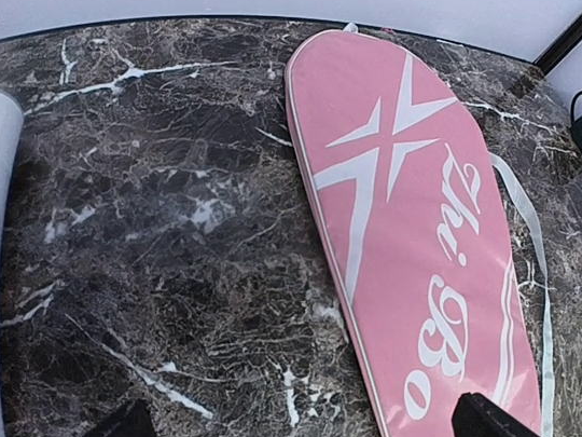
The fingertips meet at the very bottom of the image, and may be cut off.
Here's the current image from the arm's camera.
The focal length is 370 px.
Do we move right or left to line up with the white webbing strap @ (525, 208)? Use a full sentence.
To grasp the white webbing strap @ (525, 208), the jaws have to slide right.
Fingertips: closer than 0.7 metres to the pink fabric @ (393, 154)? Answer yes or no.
Yes.
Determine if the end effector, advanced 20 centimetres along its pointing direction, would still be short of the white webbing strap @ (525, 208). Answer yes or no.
Yes.
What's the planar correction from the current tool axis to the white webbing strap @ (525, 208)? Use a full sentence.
Aligning the claw with the white webbing strap @ (525, 208) in gripper coordinates takes 0.269 metres right and 0.049 metres down.
